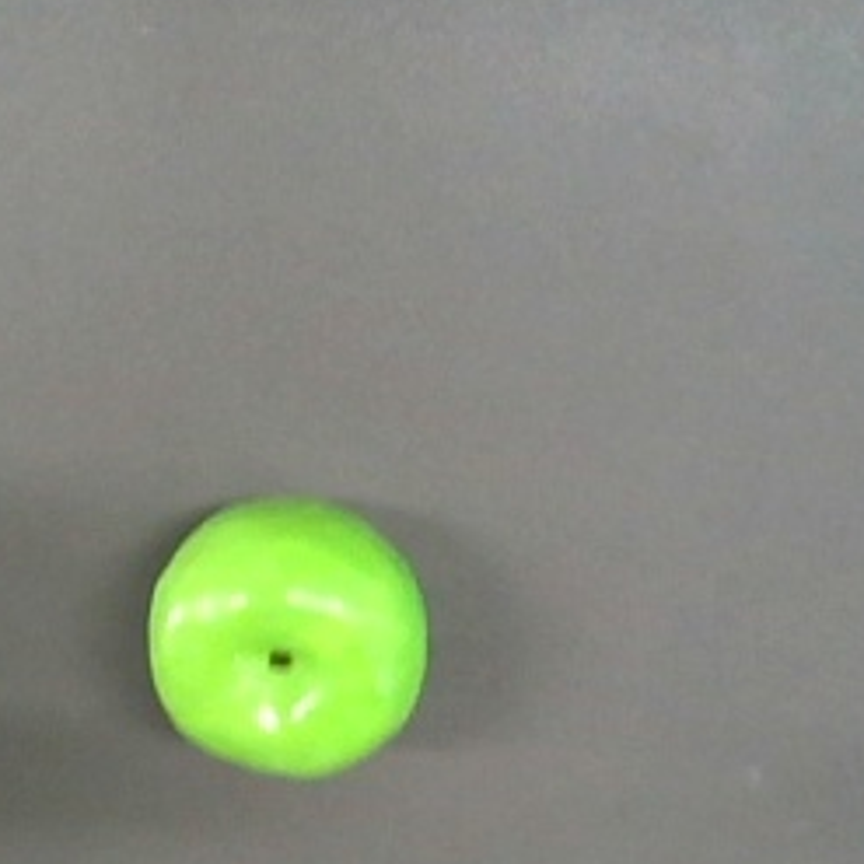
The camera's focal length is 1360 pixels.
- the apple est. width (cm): 7.4
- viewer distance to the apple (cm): 34.5
